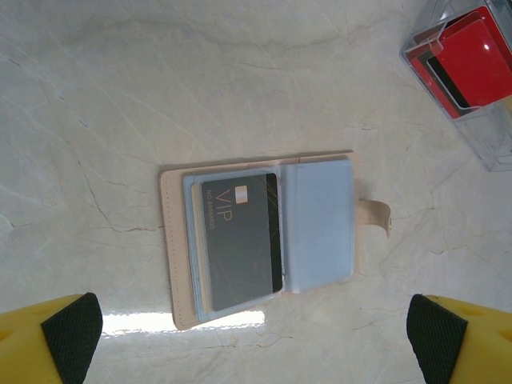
Q1. Looking down the gripper's axis, how far ahead of the tips is the dark grey card at pixel (240, 240)?
Options: 10.5 cm | 20.2 cm
A1. 10.5 cm

Q2. What planar move lines the claw up with the red cards at pixel (476, 60), no forward motion?
Options: 18.3 cm left, 5.8 cm down | 18.3 cm right, 5.8 cm down | 18.3 cm right, 5.8 cm up | 18.3 cm left, 5.8 cm up
A2. 18.3 cm right, 5.8 cm up

Q3. By how much should the gripper move forward to bring its tips level with the card holder at pixel (320, 224)?
Options: 13.5 cm | 26.8 cm | 53.2 cm
A3. 13.5 cm

